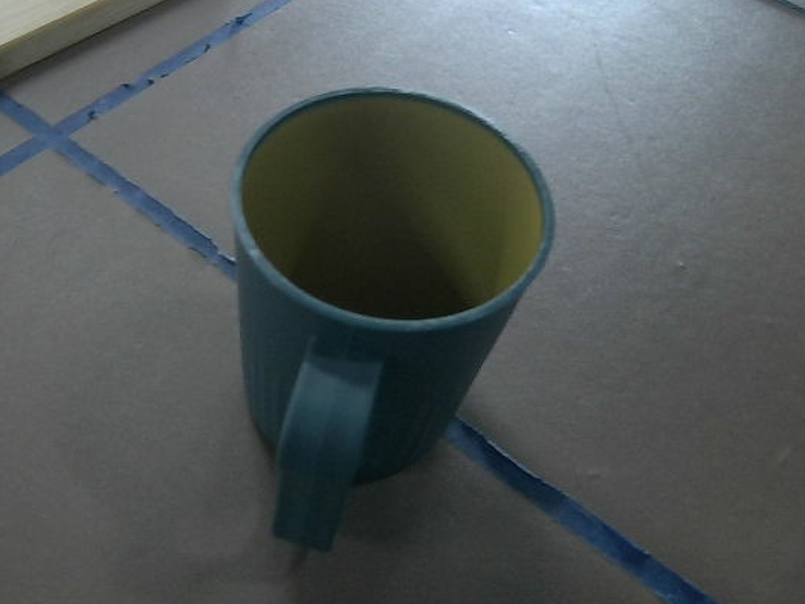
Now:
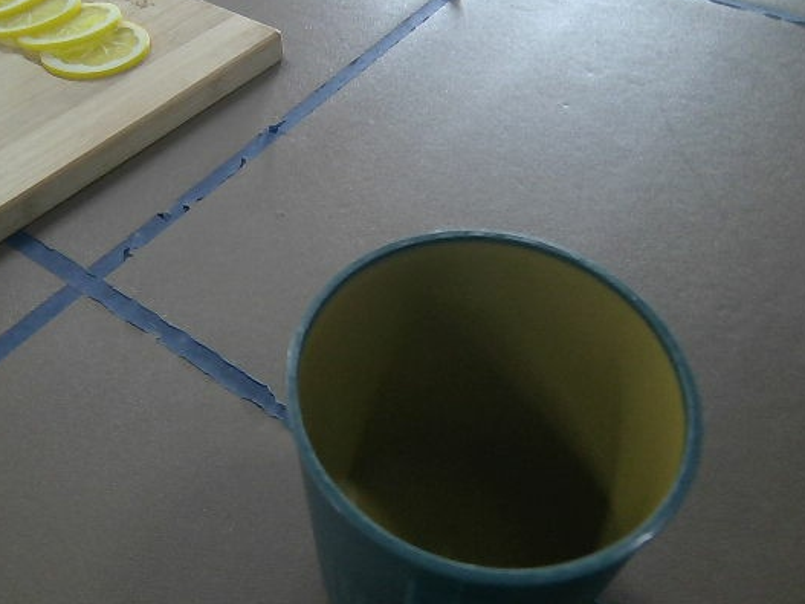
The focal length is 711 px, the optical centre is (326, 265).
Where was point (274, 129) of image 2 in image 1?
[240, 20]
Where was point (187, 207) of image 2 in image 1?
[151, 81]
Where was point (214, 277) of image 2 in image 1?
[172, 144]
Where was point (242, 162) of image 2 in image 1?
[206, 47]
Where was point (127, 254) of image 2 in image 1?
[92, 117]
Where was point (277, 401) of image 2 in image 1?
[219, 252]
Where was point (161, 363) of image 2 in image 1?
[117, 211]
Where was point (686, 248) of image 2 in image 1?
[593, 164]
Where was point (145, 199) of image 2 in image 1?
[113, 70]
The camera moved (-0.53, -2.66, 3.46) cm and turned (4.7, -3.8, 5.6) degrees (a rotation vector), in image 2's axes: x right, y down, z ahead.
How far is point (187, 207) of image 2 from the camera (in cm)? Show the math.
Match in image 1: (151, 81)
Lens distortion: small
Corrected for the turn = (151, 81) rotated by (-4.7, 3.8, -5.6) degrees = (189, 159)
Disparity in y = 159 - 207 = -48 px
Pixels from centre = 159 - 265 = -106 px
Depth = (focal length · move down - pixels from centre · move ahead) / disparity = (711 · (-2.66) - (-106) · 3.46) / (-48) = (-1891.26 - (-366.76)) / (-48) = -1524.5 / (-48) = 31.8 cm
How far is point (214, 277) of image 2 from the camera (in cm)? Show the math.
Match in image 1: (172, 144)
Lens distortion: small
Corrected for the turn = (172, 144) rotated by (-4.7, 3.8, -5.6) degrees = (214, 217)
Disparity in y = 217 - 277 = -60 px
Pixels from centre = 217 - 265 = -48 px
Depth = (focal length · move down - pixels from centre · move ahead) / disparity = (711 · (-2.66) - (-48) · 3.46) / (-60) = (-1891.26 - (-166.08)) / (-60) = -1725.18 / (-60) = 28.8 cm
